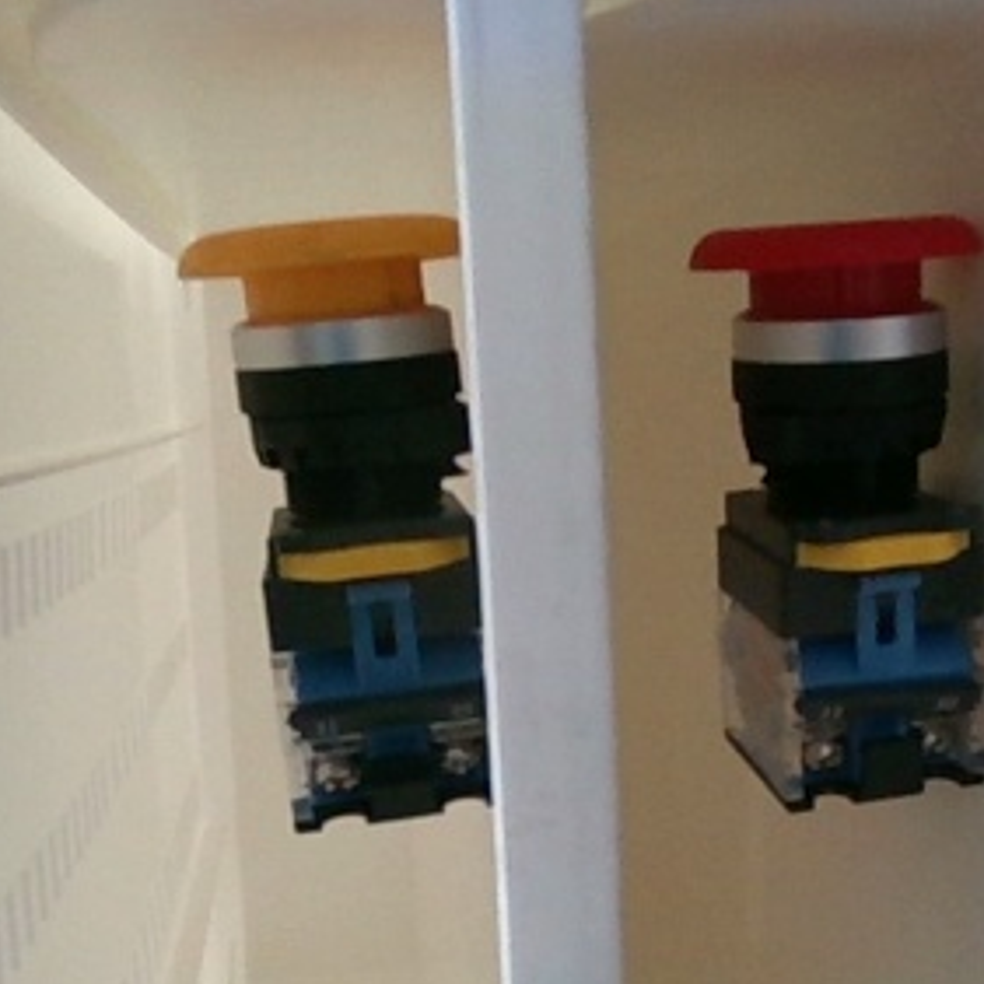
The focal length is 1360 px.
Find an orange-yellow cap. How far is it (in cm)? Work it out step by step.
Location: (327, 264)
Opposite edges: (316, 220), (323, 321)
Size in the image = √((323 − 316)² + (321 − 220)²) = 101 px
Physical size ≈ 1.2 cm
Depth = focal length × physical size ÷ size in the image = 1360 × 1.2 ÷ 101 = 16.2 cm
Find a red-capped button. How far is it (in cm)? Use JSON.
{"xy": [831, 530], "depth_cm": 17.6}
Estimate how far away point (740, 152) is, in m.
0.23
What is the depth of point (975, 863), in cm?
18.6
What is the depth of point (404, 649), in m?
0.17
